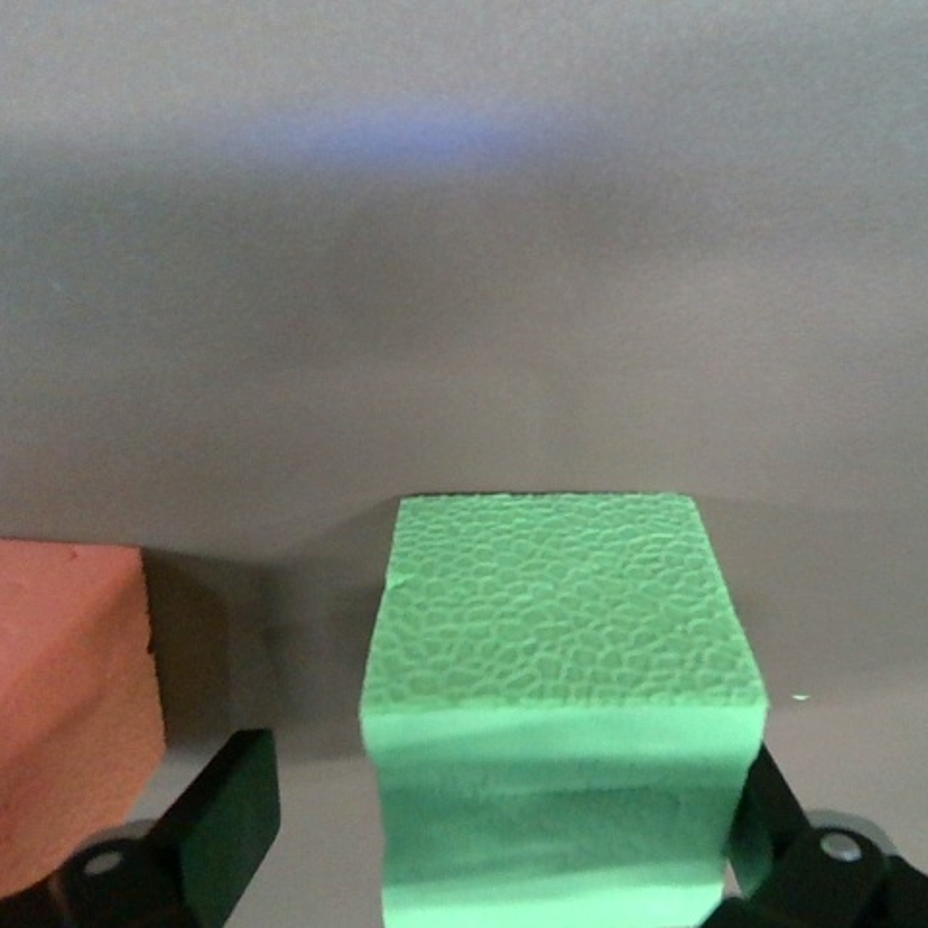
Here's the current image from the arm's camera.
Prompt: Work out how far the gripper fingertips are from the orange block at 43,706. Answer in cm. Leave out the unit.
Response: 8.7

Prompt: Work out how far the gripper fingertips are from the green block at 563,714. Answer in cm. Leave out the unit.
Response: 6.0

